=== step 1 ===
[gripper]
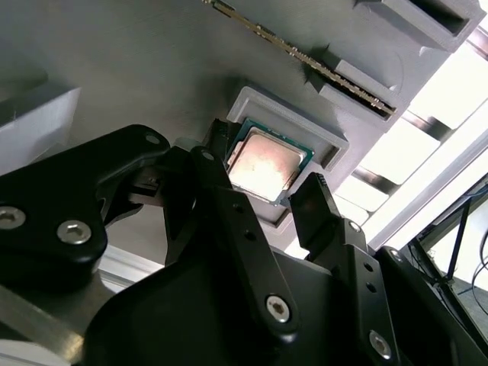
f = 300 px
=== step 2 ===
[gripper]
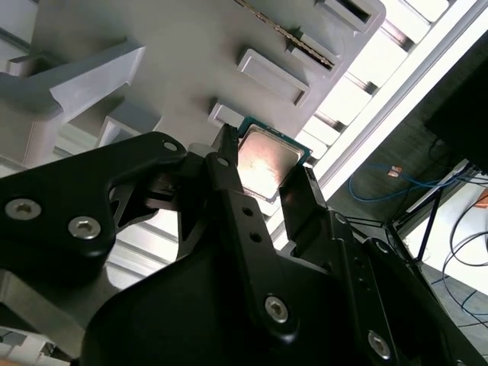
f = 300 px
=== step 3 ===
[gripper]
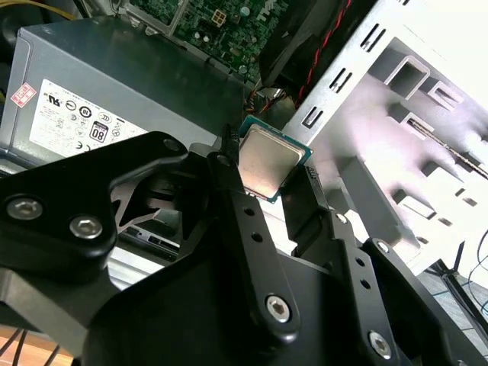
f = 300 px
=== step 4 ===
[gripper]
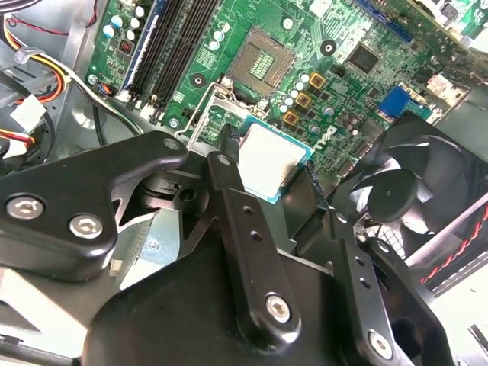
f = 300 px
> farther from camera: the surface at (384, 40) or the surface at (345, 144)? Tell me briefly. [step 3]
The surface at (345, 144) sits farther back.
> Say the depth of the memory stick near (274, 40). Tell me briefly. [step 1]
0.110 m, roughly.
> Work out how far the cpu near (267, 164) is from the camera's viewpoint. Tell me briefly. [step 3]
Somewhere near 0.152 m.
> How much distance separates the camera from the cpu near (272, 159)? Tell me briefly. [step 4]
Maybe 0.149 m.
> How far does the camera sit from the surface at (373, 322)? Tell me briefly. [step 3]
Roughly 0.072 m.
